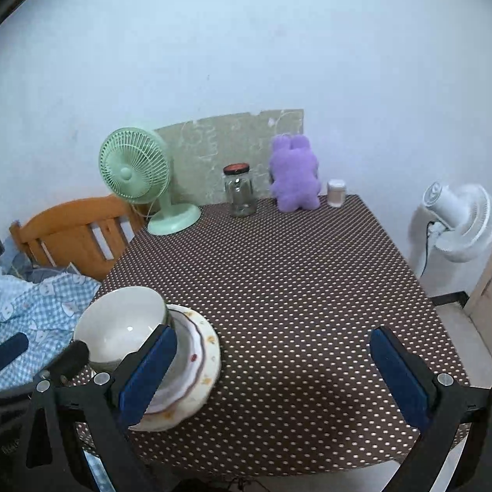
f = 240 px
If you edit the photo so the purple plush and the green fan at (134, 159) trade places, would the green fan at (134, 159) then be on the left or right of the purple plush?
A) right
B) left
A)
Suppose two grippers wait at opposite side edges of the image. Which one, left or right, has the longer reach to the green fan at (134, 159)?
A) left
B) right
B)
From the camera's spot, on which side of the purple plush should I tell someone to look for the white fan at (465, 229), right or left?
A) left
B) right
B)
